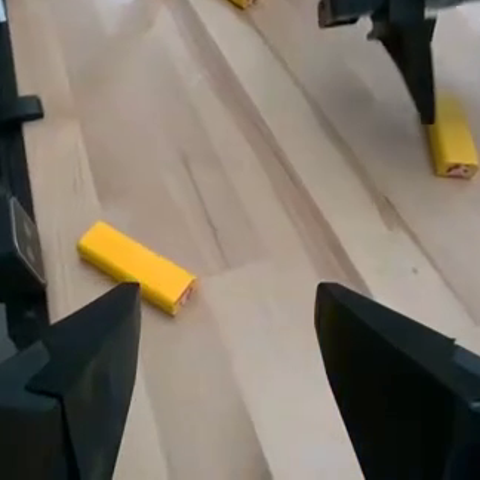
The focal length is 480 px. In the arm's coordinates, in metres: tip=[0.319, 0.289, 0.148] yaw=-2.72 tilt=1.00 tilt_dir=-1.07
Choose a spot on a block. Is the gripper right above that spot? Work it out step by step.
Block: at (126, 260)
Spot straight below the gripper: (249, 442)
Error right in the image ~ -0.064 m
Error up in the image ~ 0.098 m
Image right, in the arm's axes = (cos(yaw), sin(yaw)) = (cos(-2.72), sin(-2.72)) = (-0.912, -0.409)
Image up, in the arm's axes = (-sin(yaw), cos(yaw)) = (0.409, -0.912)
Move = error right * image right + error up * image up = -0.064 * (-0.912, -0.409) + 0.098 * (0.409, -0.912) = (0.098, -0.063) m
New position = tip + move = (0.319, 0.289) + (0.098, -0.063) = (0.417, 0.226) m
Distance to move = sqrt(0.098**2 + (-0.063)**2) = 0.117 m
Lined up (within 0.02 m)? 0.117 >= 0.02, so no
